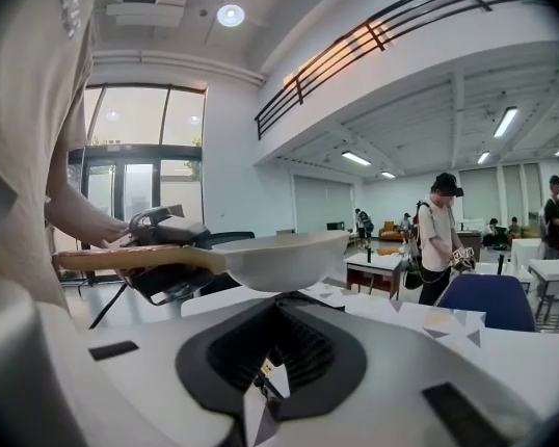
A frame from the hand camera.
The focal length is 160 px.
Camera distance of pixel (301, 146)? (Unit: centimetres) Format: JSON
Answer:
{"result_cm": 340.1}
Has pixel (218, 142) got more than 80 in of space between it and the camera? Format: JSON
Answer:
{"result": true}
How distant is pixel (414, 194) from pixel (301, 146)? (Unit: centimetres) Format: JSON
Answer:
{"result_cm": 460.3}
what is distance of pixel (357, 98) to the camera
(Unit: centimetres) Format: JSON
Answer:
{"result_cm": 145.9}
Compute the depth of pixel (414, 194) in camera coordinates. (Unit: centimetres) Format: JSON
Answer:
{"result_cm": 464.1}
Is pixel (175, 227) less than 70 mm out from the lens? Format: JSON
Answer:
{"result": false}
